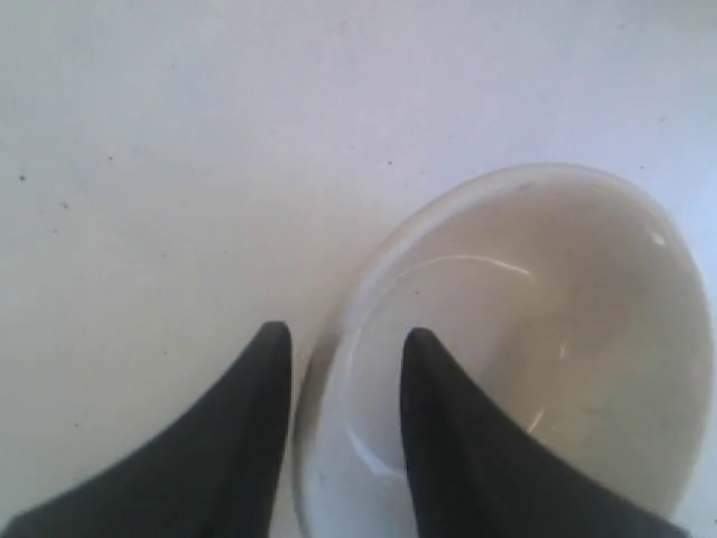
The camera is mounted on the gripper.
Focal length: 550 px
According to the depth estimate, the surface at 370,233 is 17 cm from the camera.
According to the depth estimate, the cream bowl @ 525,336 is 18 cm from the camera.
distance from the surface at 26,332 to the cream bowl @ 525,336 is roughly 15 cm
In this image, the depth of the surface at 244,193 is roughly 16 cm.
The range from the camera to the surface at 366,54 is 17 cm.
